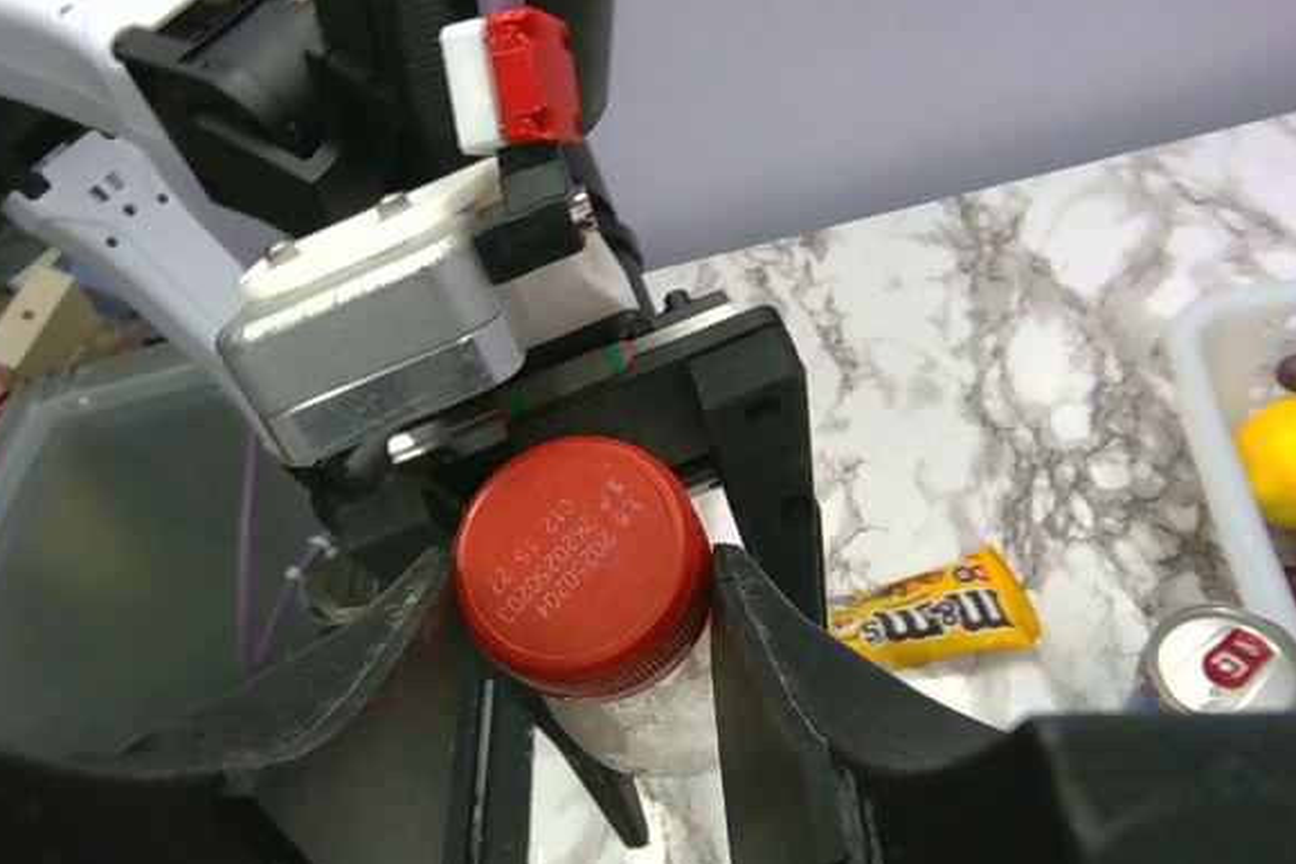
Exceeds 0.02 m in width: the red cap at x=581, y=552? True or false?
true

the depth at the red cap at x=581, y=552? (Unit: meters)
0.132 m

